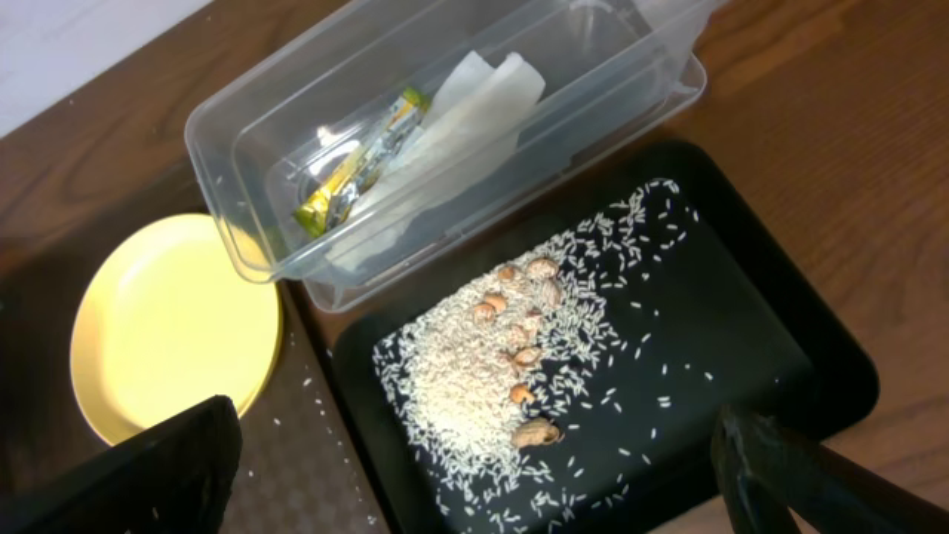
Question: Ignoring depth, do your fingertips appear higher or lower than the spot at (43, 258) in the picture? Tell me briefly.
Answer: The fingertips are lower in the picture.

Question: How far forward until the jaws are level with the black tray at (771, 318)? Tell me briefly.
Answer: 18.5 cm from the fingertips.

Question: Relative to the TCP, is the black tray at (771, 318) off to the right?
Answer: yep

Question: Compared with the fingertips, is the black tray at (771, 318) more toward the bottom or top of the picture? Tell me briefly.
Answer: The black tray at (771, 318) is closer to the top edge than the fingertips.

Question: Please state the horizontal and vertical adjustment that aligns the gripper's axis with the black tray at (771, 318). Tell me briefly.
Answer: It's 18.5 cm to the right and 8.1 cm down.

